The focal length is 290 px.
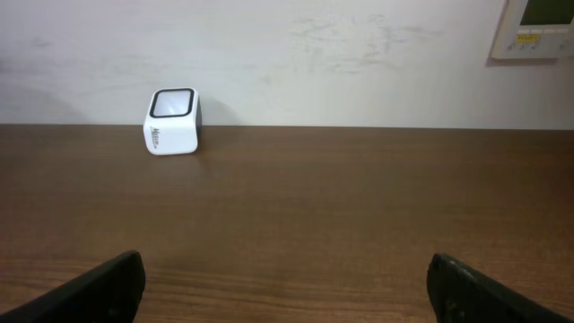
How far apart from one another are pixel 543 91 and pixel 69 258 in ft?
2.641

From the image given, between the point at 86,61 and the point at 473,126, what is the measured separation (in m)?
0.809

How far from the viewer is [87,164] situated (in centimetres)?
50.0

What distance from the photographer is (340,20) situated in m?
0.518

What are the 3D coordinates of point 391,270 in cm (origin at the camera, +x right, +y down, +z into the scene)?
(10.9, 11.3, 29.6)

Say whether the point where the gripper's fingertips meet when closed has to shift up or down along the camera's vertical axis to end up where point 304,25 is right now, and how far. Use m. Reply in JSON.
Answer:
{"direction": "up", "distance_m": 0.280}

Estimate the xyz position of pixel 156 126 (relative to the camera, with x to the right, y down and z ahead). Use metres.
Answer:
(-0.219, -0.059, 0.497)

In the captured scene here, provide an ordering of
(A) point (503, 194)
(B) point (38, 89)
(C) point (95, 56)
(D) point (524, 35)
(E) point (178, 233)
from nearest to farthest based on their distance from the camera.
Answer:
(E) point (178, 233)
(A) point (503, 194)
(D) point (524, 35)
(C) point (95, 56)
(B) point (38, 89)

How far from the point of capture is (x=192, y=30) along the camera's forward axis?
0.547 meters

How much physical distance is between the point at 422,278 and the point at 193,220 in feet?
0.887

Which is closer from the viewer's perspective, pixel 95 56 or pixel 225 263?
pixel 225 263

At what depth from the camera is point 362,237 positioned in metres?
0.339

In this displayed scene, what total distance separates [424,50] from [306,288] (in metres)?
0.475

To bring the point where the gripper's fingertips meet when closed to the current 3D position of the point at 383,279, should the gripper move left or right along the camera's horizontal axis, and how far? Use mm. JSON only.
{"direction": "right", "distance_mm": 99}

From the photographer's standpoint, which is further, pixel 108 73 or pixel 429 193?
pixel 108 73

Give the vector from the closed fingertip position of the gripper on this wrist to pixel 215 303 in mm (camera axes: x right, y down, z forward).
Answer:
(-63, 98, 173)

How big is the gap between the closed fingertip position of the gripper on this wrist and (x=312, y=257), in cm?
23.3

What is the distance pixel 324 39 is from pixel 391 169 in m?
0.267

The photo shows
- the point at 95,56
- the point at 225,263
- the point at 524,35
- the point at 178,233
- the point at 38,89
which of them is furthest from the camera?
the point at 38,89

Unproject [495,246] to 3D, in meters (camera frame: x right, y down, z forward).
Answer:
(0.237, 0.096, 0.323)

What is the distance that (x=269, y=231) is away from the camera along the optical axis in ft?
1.147

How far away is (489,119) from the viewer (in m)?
0.588

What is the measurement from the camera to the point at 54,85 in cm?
62.5

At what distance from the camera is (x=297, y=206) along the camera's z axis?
0.390m

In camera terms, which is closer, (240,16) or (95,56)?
(240,16)

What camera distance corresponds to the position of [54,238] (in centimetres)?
34.7

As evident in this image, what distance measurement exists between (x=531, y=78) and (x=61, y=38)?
2.993 ft
